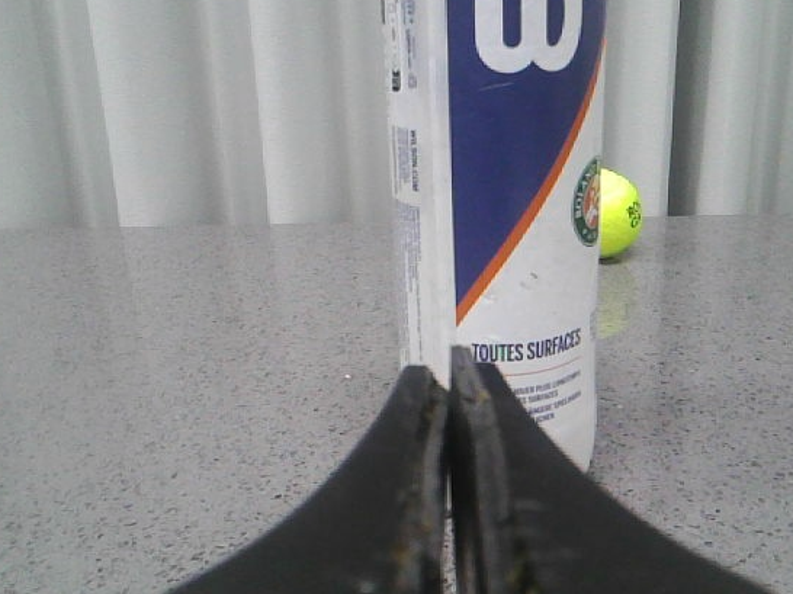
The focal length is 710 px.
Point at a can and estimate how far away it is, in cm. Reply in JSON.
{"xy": [494, 15], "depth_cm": 20.2}
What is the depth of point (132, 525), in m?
0.27
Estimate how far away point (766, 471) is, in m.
0.28
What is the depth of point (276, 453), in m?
0.31
